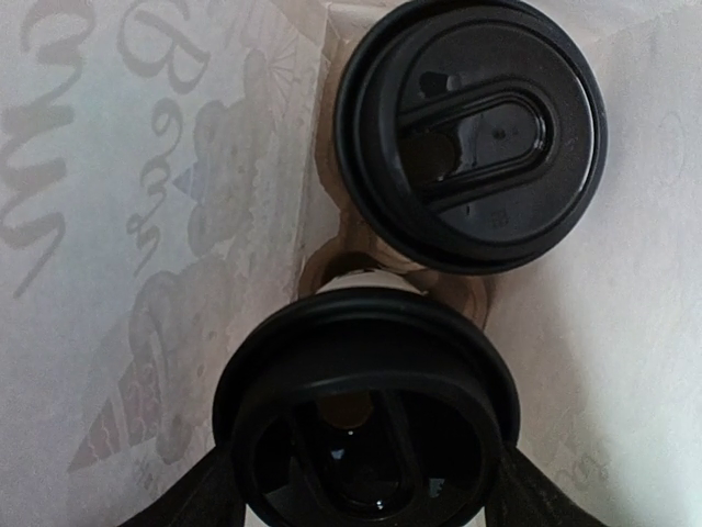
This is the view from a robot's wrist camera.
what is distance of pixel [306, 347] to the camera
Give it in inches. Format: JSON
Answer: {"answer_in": 3.4}
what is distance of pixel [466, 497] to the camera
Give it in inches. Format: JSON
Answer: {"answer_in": 3.4}
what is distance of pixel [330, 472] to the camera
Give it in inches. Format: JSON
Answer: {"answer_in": 3.5}
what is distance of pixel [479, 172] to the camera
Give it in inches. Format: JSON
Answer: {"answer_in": 5.1}
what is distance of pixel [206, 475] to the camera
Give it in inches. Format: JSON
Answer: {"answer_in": 2.9}
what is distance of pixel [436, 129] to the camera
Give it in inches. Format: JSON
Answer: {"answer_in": 4.8}
